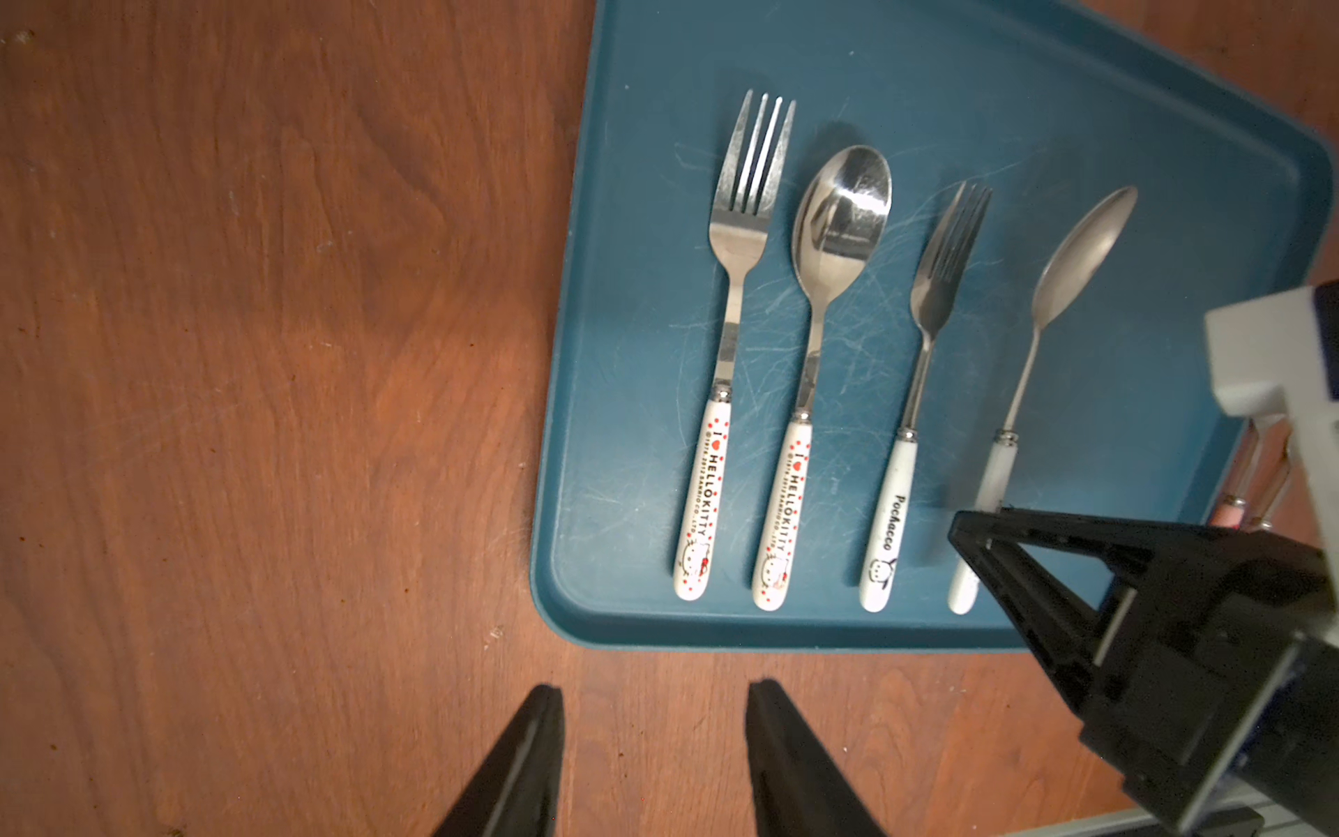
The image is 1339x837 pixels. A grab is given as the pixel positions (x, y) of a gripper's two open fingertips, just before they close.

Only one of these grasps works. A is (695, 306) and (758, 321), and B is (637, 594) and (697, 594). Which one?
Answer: A

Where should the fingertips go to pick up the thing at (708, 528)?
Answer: [[685, 358], [755, 370]]

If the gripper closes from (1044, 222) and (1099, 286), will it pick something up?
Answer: Yes

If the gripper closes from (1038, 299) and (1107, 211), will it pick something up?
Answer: No

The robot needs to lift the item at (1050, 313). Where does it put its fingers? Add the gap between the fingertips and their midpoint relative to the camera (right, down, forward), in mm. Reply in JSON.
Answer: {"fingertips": [[1050, 219], [1100, 276]], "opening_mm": 42, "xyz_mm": [188, -74, 213]}

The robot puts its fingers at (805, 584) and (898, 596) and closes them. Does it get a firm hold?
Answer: No

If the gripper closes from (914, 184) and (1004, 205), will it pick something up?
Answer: No

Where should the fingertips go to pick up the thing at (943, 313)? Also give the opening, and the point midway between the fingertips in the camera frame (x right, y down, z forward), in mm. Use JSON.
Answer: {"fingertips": [[856, 441], [939, 448]], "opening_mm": 47, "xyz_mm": [110, 11, 218]}

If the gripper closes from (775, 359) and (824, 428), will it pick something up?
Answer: No

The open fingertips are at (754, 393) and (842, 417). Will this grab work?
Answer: Yes

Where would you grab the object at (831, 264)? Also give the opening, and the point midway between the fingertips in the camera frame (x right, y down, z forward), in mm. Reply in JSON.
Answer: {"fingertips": [[773, 368], [834, 374]], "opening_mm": 29, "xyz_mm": [60, -20, 198]}

